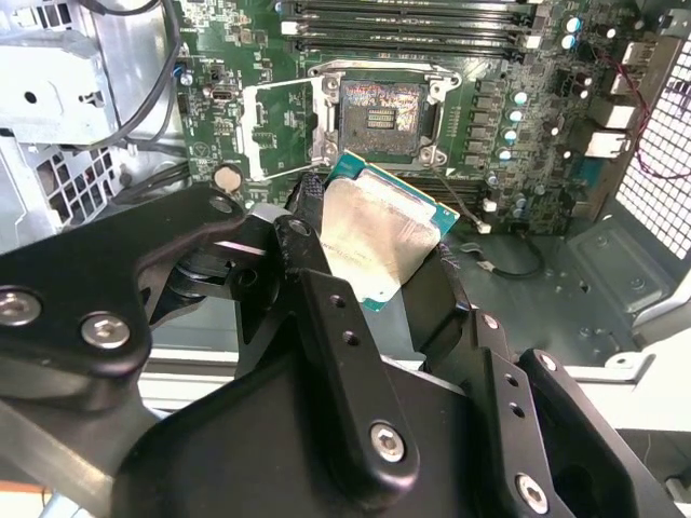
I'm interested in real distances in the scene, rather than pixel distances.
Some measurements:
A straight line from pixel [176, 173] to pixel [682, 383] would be 37 cm long.
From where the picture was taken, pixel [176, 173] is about 34 cm away.
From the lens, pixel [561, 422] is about 10 cm away.
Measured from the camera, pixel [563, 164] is 32 cm away.
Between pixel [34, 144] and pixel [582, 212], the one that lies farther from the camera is pixel [582, 212].
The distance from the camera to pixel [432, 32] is 27 cm.
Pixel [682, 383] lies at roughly 24 cm from the camera.
